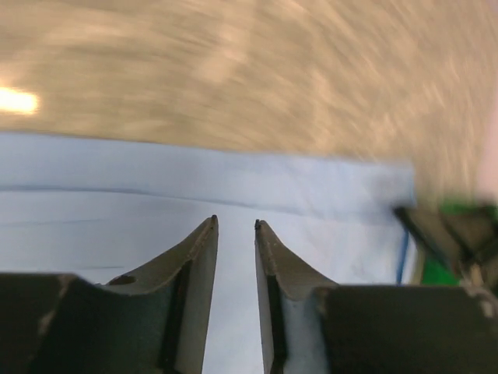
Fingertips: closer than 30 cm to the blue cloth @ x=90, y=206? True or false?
true
